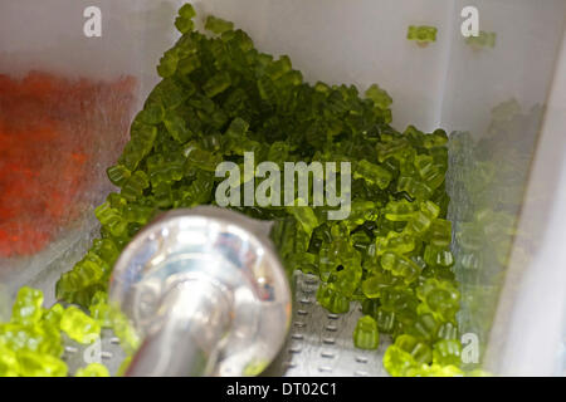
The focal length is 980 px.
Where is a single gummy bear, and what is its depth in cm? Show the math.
Position in the image: (79, 325)
Endpoints: (63, 314), (98, 336)
Size in the image = sqrt((98 - 63)**2 + (336 - 314)**2) = 41 px
Physical size ~ 1.9 cm
Depth = focal length * physical size / size in the image = 980 * 1.9 / 41 = 45.4 cm
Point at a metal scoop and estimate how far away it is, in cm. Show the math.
Position in the image: (203, 294)
Endpoints: (132, 240), (277, 352)
Size in the image = sqrt((277 - 132)**2 + (352 - 240)**2) = 183 px
Physical size ~ 6.9 cm
Depth = focal length * physical size / size in the image = 980 * 6.9 / 183 = 37.0 cm
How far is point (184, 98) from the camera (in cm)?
58.1
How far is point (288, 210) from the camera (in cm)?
50.3
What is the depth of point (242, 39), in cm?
61.5
